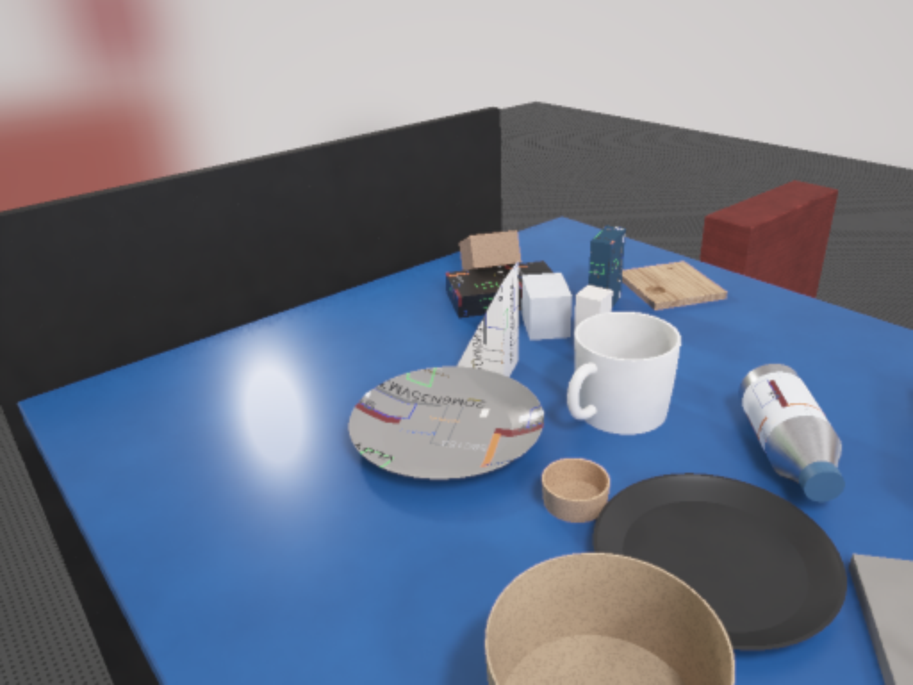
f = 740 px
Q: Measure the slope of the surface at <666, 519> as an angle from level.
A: 0°
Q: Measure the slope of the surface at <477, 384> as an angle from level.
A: 24°
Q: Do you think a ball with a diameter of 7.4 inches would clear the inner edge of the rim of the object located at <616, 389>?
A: Nope
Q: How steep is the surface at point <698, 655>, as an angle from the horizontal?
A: 85°
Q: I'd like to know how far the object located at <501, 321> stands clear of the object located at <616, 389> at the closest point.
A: 2.9 inches
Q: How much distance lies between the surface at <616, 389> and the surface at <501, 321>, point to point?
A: 5.3 inches
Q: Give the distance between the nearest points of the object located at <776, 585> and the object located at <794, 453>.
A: 0.5 inches
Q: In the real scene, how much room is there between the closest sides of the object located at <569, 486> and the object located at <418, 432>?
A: 1.2 inches
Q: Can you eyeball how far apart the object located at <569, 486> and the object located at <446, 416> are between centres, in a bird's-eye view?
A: 5.8 inches
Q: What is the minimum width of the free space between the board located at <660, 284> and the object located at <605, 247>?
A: 0.9 inches
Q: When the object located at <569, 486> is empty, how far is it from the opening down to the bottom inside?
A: 0.8 inches
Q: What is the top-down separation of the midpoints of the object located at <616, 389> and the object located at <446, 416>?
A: 6.8 inches
